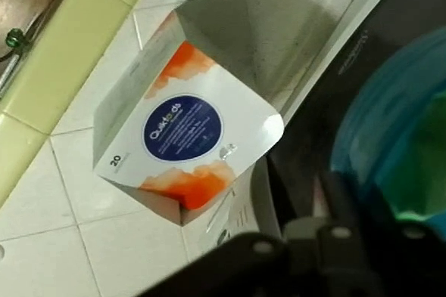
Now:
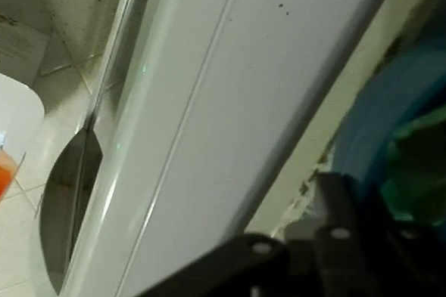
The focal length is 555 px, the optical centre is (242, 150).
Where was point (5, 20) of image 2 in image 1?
[219, 47]
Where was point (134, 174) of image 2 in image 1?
hidden
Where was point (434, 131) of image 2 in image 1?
moved
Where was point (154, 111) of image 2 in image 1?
out of view
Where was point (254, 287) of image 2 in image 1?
on the gripper
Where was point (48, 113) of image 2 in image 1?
hidden
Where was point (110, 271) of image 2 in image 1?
hidden
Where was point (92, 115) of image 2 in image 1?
hidden
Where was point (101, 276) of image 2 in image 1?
hidden
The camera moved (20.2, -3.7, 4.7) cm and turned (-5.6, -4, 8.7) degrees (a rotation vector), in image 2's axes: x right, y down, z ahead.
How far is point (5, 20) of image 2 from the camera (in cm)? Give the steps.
Match in image 1: (219, 47)
Lens distortion: small
Corrected for the turn = (219, 47) rotated by (5.6, 4, -8.7) degrees = (238, -8)
Shift in x = 238 - 5 = 233 px
Pixels from centre = 238 - 242 = -4 px
Depth = (focal length · move right - pixels from centre · move ahead) / shift = (555 · 20.2 - (-4) · 4.7) / 233 = (11211 - (-18.8)) / 233 = 11229.8 / 233 = 48.2 cm
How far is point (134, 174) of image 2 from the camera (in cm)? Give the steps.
Match in image 1: hidden, so can't triangulate
Depth by eye ≈ 29.5 cm
